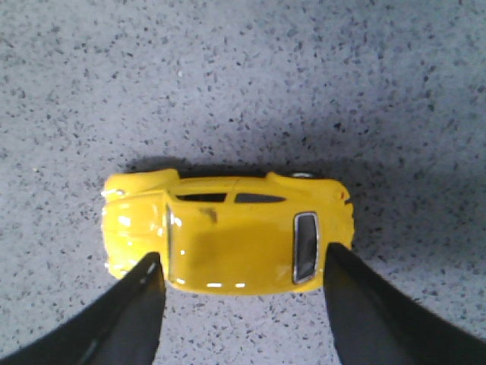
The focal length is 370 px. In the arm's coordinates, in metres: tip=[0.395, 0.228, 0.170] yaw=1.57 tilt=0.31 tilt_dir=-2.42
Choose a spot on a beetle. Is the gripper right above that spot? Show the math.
Beetle: at (228, 232)
Spot straight below the gripper: (259, 257)
Gap right in the image: about -0.010 m
Gap up in the image: about 0.009 m
Image right, in the arm's axes = (cos(yaw), sin(yaw)) = (cos(1.57), sin(1.57)) = (0.001, 1.000)
Image up, in the arm's axes = (-sin(yaw), cos(yaw)) = (-1.000, 0.001)
Move = gap right * image right + gap up * image up = -0.010 * (0.001, 1.000) + 0.009 * (-1.000, 0.001) = (-0.009, -0.010) m
Target = tip + move = (0.395, 0.228) + (-0.009, -0.010) = (0.386, 0.218) m
Length of the move = sqrt((-0.009)^2 + (-0.010)^2) = 0.013 m
Lined up (within 0.02 m)? 0.013 < 0.02, so yes
